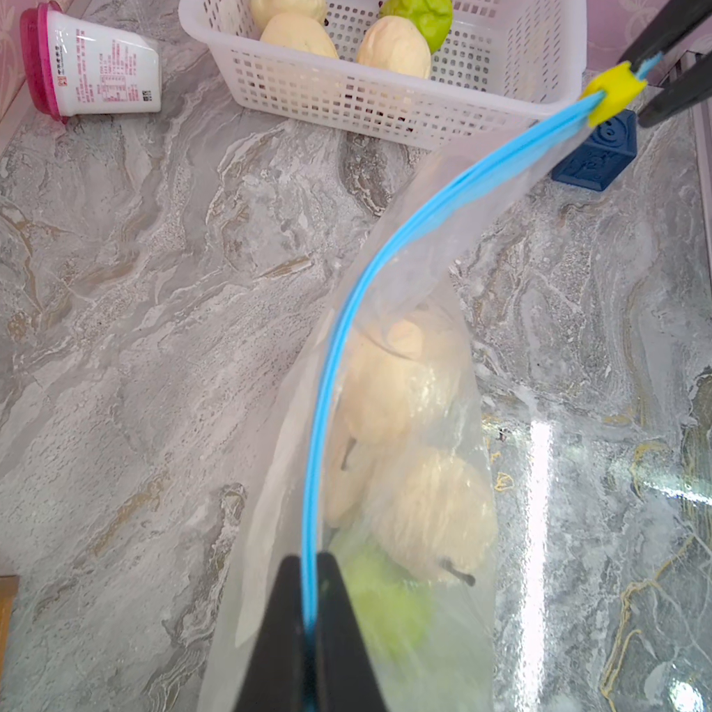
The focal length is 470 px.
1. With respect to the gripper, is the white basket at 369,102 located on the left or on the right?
right
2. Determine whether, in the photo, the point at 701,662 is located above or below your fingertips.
below
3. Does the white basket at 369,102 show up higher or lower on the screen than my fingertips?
higher
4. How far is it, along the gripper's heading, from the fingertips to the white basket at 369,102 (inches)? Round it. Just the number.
16
